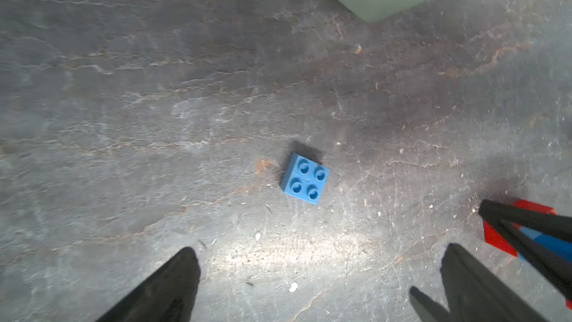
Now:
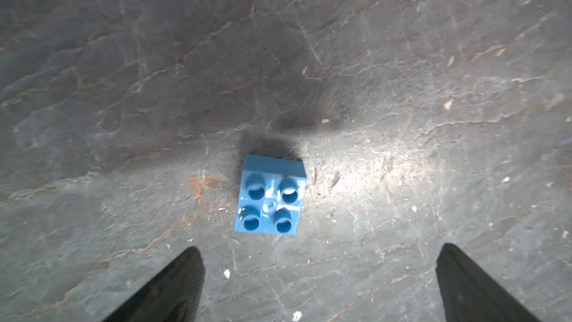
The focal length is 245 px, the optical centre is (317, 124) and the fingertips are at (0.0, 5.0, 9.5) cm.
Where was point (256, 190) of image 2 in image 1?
[303, 169]
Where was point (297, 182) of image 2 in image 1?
[325, 170]
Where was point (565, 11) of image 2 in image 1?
[456, 116]
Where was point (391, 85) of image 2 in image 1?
[374, 132]
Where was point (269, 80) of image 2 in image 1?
[315, 113]
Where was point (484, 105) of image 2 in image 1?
[419, 156]
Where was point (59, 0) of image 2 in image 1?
[229, 49]
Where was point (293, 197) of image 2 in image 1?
[321, 178]
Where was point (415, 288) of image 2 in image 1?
[374, 280]
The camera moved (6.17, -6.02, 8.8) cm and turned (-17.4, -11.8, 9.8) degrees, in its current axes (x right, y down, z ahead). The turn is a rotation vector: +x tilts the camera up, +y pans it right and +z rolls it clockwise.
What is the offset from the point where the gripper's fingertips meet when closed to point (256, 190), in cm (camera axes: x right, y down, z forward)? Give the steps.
Same point in image 1: (303, 169)
Lens distortion: small
With the camera's turn undone = (303, 169) rotated by (17.4, 11.8, -9.8) degrees = (355, 91)
Shift in x = 355 - 256 = 99 px
Pixels from centre = 355 - 317 = 38 px
Depth = (focal length * move right - pixels from centre * move ahead) / shift = (245 * 6.17 - 38 * 8.8) / 99 = (1511.65 - 334.4) / 99 = 1177.25 / 99 = 11.9 cm
Right of the camera ≈ -3.0 cm
Down from the camera ≈ 3.0 cm
From the fingertips = (right, down, depth) - fingertips = (-3.0, 3.0, 11.9) - (0.0, 5.0, 9.5) = (-3.0, -2.0, 2.4) cm
Would the fingertips close on that exact spot? no
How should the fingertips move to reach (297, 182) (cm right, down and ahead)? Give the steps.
Same point in image 1: (325, 170)
Lens distortion: small
With the camera's turn undone = (325, 170) rotated by (17.4, 11.8, -9.8) degrees = (378, 89)
Shift in y = 89 - 182 = -93 px
Pixels from centre = 89 - 124 = -35 px
Depth = (focal length * move down - pixels from centre * move ahead) / shift = (245 * (-6.02) - (-35) * 8.8) / (-93) = (-1474.9 - (-308)) / (-93) = -1166.9 / (-93) = 12.5 cm
Right of the camera ≈ -1.0 cm
Down from the camera ≈ 2.7 cm
From the fingertips = (right, down, depth) - fingertips = (-1.0, 2.7, 12.5) - (0.0, 5.0, 9.5) = (-1.0, -2.3, 3.0) cm
Would the fingertips close on that exact spot? no
